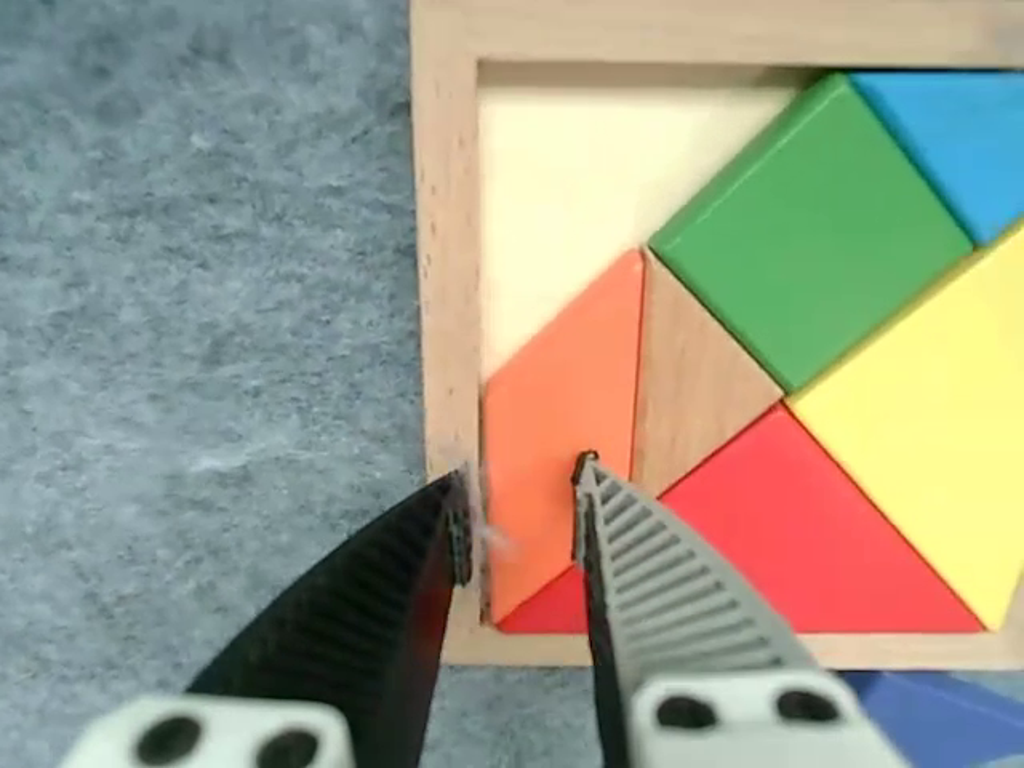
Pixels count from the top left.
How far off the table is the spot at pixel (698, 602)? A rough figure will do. Its height is 5 cm.
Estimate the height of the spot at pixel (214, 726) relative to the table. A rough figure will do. It's 7 cm up.
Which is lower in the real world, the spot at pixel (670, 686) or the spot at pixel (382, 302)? It's the spot at pixel (382, 302).
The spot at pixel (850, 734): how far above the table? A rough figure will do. Its height is 7 cm.
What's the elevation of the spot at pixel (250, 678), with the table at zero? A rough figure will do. Its height is 6 cm.
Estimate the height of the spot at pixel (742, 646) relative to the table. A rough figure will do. Its height is 6 cm.
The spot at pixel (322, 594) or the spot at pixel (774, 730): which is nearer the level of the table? The spot at pixel (322, 594) is lower.
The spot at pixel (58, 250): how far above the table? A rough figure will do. It's 0 cm up.
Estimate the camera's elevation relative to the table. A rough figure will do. It's 12 cm up.
